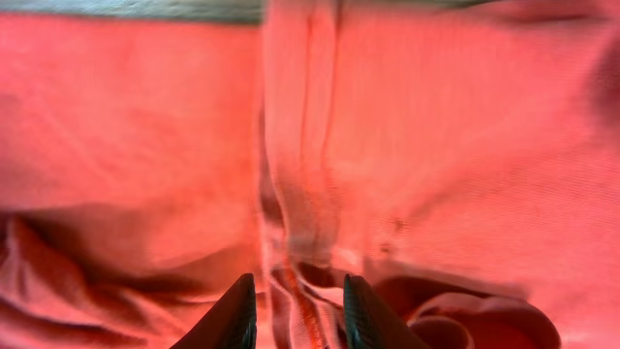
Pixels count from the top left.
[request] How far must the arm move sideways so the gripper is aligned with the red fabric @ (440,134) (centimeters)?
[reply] right 3.9
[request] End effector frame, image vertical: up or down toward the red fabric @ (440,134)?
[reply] up
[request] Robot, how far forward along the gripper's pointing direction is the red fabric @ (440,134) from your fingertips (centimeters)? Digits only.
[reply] 1.7
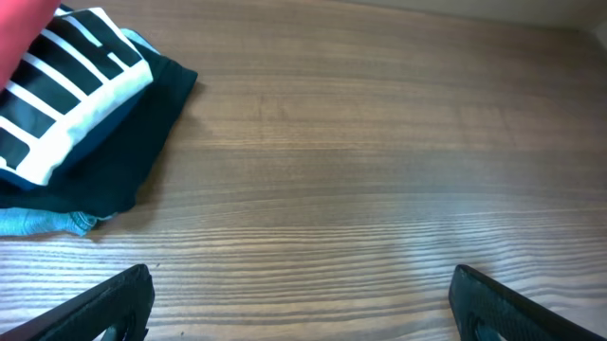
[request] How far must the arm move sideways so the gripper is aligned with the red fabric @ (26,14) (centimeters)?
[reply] left 22.5
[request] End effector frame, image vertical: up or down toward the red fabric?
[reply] up
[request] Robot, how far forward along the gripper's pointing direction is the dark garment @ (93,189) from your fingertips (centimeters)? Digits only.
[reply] 20.4
